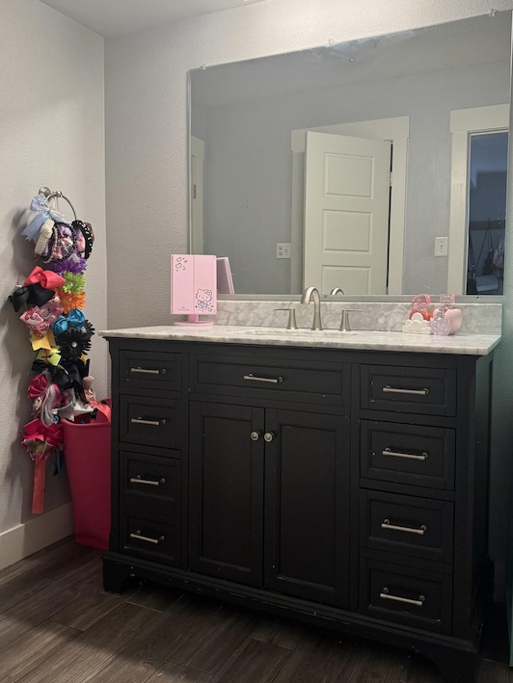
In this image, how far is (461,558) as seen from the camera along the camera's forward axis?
1637 mm

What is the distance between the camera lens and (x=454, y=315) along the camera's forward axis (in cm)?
209

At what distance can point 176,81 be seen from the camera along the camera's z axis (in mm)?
2595

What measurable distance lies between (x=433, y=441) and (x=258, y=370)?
561 millimetres

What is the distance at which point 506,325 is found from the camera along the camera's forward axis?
6.84 feet

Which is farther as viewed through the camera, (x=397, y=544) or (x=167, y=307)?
(x=167, y=307)

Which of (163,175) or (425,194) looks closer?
(425,194)

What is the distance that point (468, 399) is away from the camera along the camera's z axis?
1.60m

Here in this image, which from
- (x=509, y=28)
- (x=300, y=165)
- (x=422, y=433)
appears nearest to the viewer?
(x=422, y=433)

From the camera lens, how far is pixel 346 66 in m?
2.27

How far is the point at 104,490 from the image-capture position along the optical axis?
2.47 meters

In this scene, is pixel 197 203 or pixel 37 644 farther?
pixel 197 203

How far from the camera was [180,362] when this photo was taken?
201 cm

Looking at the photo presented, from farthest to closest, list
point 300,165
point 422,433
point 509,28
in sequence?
point 300,165
point 509,28
point 422,433

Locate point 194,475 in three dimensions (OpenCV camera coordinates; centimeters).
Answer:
(-21, 45, 202)

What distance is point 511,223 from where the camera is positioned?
2.05 m

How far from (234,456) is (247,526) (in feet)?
0.74

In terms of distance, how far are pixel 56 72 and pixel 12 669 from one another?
220 centimetres

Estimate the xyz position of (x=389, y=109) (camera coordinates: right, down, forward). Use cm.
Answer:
(50, -87, 222)

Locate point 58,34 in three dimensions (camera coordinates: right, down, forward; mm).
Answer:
(-837, -1299, 2493)

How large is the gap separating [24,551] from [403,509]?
1.58m

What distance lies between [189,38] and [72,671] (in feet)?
7.87

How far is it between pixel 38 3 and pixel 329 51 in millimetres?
1192
